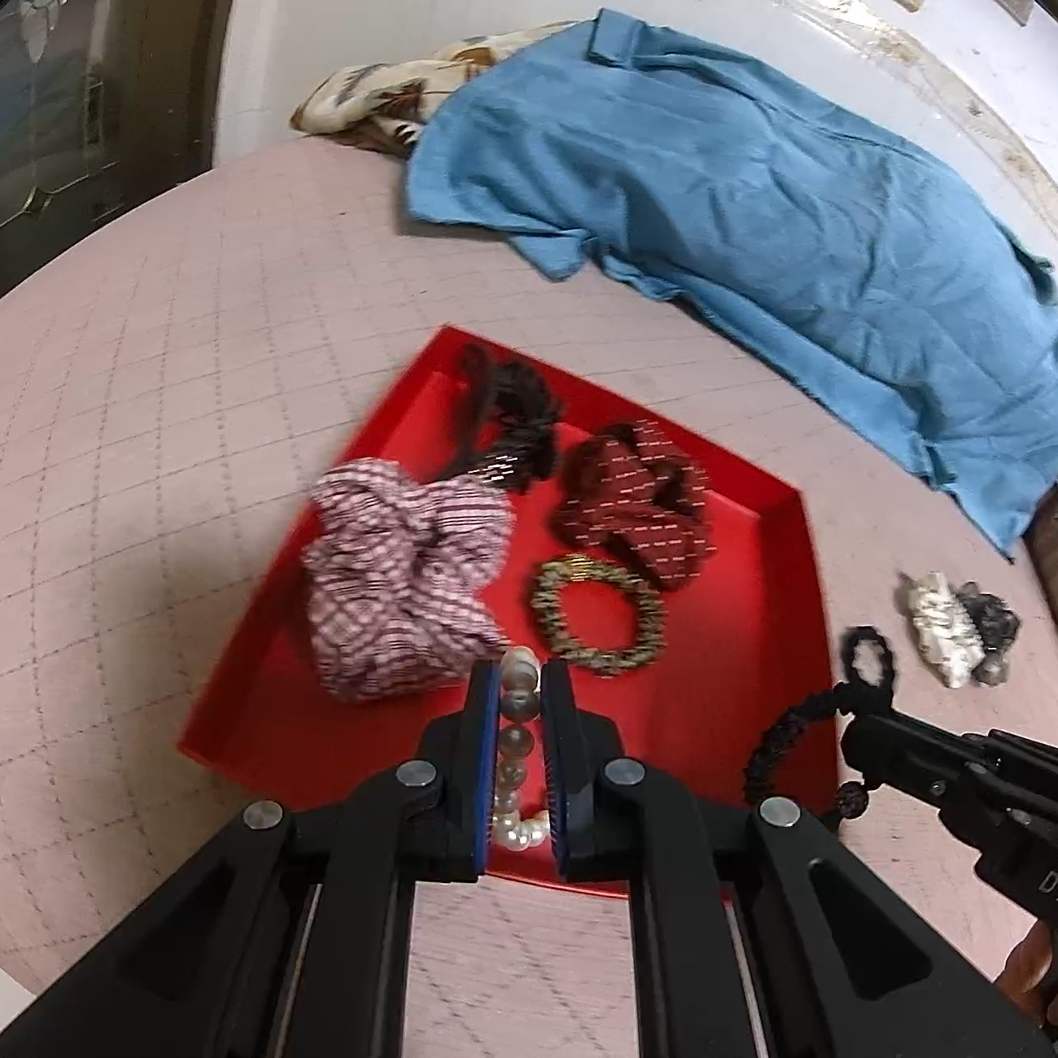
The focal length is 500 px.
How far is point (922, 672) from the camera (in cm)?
28.0
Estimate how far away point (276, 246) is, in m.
0.319
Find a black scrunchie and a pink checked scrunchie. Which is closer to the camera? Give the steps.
Black scrunchie: at (505, 423), depth ≈ 22.2 cm
Pink checked scrunchie: at (404, 578), depth ≈ 16.3 cm
Depths: 16.3 < 22.2
Closer to the camera: pink checked scrunchie
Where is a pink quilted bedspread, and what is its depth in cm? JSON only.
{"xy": [119, 456], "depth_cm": 18.3}
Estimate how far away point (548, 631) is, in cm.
19.3
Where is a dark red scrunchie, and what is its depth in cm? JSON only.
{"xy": [636, 504], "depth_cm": 21.9}
